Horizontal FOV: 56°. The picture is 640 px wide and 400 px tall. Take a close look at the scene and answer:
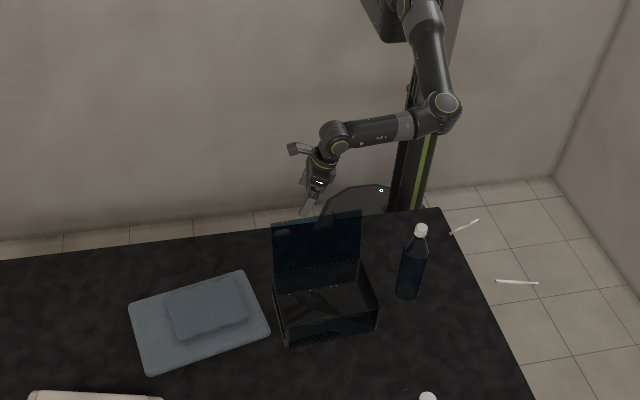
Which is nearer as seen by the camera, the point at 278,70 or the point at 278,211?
the point at 278,70

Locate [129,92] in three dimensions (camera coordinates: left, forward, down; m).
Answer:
(0.760, 2.391, -0.429)

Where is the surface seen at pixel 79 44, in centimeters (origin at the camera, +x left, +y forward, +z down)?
(88.6, 220.9, -57.3)

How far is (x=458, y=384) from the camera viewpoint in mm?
1559

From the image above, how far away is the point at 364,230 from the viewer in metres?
1.933

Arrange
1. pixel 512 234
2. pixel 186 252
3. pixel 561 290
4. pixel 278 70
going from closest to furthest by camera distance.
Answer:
pixel 186 252, pixel 278 70, pixel 561 290, pixel 512 234

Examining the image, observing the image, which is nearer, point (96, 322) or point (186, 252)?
point (96, 322)

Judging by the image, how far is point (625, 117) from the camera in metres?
2.683

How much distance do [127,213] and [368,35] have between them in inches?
54.59

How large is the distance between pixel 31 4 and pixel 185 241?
3.325 feet

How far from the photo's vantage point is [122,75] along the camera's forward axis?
2333 millimetres

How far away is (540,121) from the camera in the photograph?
2996mm

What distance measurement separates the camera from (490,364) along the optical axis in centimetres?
160.6

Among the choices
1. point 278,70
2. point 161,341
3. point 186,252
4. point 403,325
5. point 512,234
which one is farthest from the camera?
point 512,234

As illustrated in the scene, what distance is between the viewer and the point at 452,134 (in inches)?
115.33

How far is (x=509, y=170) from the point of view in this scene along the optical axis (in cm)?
320.3

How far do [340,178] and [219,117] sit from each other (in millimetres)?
715

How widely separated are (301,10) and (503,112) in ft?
3.837

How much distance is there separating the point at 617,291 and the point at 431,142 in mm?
1249

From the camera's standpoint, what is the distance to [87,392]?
143.6 centimetres

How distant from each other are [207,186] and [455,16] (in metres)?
1.424

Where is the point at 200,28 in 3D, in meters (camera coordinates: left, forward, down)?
(0.452, 2.266, -0.648)

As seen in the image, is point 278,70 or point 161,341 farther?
point 278,70
